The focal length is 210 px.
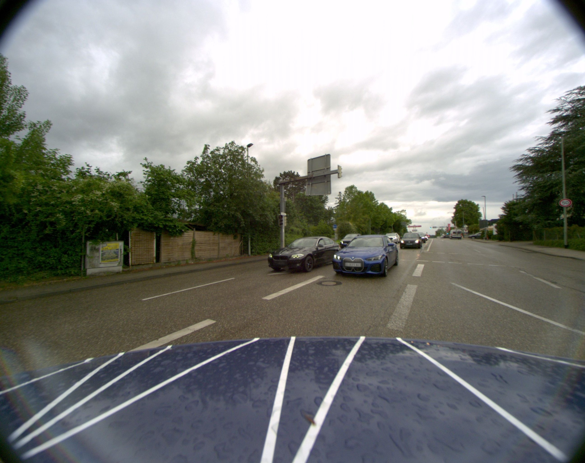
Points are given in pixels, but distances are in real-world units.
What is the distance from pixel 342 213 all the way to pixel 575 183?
2493 cm

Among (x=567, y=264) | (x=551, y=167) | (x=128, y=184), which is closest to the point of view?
(x=128, y=184)

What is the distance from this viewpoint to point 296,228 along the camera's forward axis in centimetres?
2648

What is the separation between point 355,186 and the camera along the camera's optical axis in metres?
40.6

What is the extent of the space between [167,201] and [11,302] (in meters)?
6.73

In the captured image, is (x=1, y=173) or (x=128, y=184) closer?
(x=1, y=173)

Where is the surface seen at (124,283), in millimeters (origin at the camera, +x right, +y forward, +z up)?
(-6487, 7895, -1891)

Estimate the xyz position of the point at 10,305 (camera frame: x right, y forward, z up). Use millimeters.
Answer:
(-7776, 5639, -1970)

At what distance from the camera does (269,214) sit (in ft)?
53.0

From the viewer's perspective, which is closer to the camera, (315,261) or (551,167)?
(315,261)

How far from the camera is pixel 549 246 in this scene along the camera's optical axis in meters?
16.9

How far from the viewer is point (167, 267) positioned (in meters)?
11.0

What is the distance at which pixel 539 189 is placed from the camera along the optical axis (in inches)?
752

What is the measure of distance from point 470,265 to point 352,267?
6.58 metres

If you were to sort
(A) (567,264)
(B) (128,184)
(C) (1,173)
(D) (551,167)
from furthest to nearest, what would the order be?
(D) (551,167)
(A) (567,264)
(B) (128,184)
(C) (1,173)

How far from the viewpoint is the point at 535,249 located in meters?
15.7

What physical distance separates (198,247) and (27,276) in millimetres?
6596

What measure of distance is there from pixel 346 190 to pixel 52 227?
129 feet

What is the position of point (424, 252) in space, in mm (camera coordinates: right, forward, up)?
(9638, 15113, -1398)

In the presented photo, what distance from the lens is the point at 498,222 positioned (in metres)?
30.4

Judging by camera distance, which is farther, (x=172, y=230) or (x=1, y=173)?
(x=172, y=230)

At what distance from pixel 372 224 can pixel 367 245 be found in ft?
136

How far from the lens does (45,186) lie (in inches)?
292
